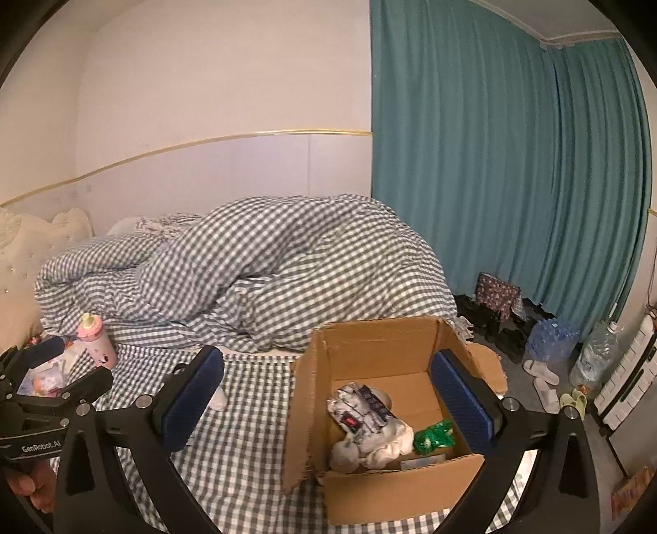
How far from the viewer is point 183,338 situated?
56.9cm

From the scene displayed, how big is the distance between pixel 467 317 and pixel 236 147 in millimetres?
1830

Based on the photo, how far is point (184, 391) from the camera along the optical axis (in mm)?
73

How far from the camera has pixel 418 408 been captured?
1.344ft

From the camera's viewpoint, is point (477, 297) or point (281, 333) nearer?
point (281, 333)

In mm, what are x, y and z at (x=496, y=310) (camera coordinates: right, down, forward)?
(1255, 258, 1586)

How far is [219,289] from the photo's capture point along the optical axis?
0.53m

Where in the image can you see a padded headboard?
(37,247)

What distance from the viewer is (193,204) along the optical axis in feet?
4.13

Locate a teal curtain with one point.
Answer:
(492, 164)

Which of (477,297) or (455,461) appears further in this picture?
(477,297)

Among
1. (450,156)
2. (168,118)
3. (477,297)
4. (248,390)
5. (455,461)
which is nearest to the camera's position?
(455,461)

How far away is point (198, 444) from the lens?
34.0cm

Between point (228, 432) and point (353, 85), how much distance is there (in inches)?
58.77

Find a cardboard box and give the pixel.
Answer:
(393, 493)

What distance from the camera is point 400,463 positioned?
0.30 m

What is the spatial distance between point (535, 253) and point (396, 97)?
1.62m

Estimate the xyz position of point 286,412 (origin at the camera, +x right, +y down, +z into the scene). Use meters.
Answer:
(-0.080, 0.260, 0.430)

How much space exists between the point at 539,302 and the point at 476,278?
0.77 metres

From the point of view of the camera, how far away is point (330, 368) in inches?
18.80
